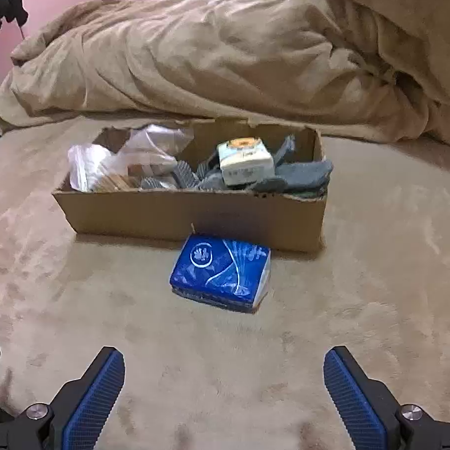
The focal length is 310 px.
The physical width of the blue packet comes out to 8 cm.
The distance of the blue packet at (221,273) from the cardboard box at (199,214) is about 5 cm.
